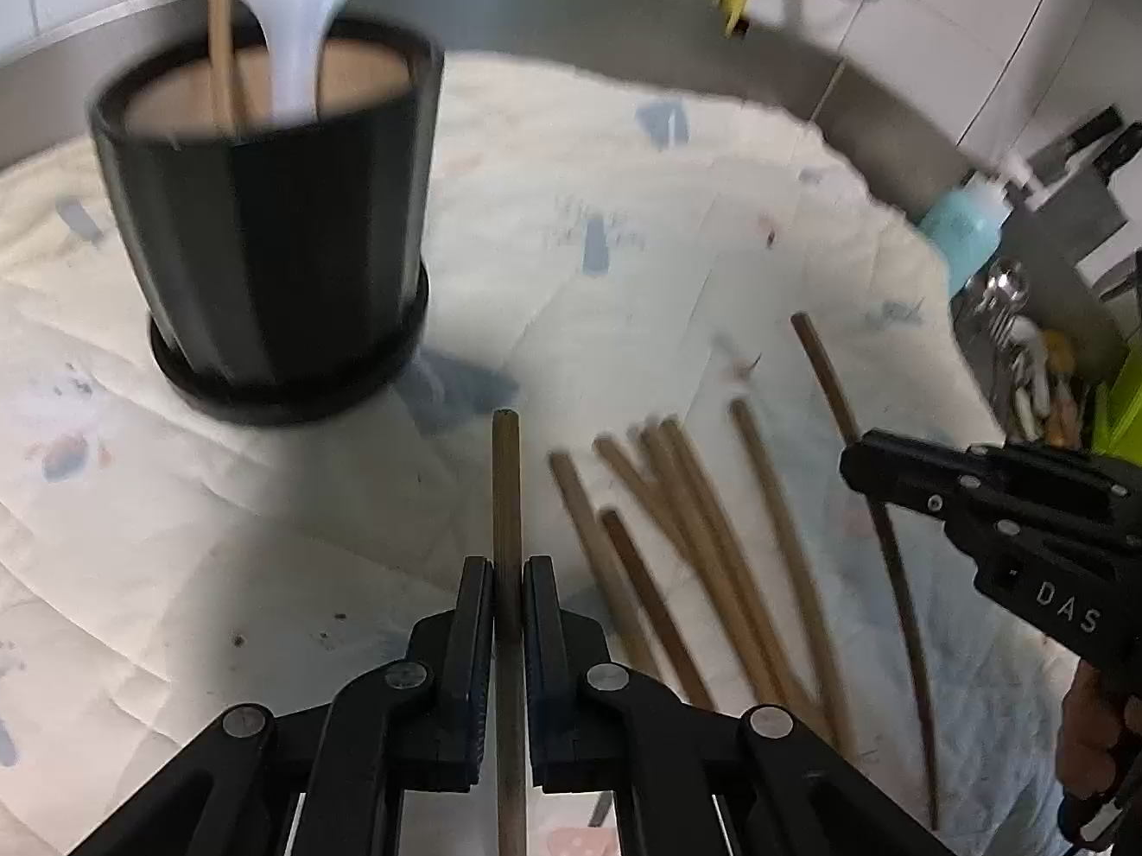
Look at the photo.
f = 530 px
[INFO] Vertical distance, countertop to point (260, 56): 9.4 cm
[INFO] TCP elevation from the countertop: 3.3 cm
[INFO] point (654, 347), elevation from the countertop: 0.0 cm
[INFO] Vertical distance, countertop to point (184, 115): 8.7 cm
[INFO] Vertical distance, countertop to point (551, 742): 7.9 cm
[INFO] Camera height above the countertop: 16.1 cm
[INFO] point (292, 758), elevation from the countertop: 7.4 cm
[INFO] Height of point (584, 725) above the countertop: 7.8 cm
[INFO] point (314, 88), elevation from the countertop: 8.3 cm
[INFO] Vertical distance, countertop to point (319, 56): 9.3 cm
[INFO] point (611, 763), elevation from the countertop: 8.2 cm
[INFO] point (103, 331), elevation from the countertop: 0.0 cm
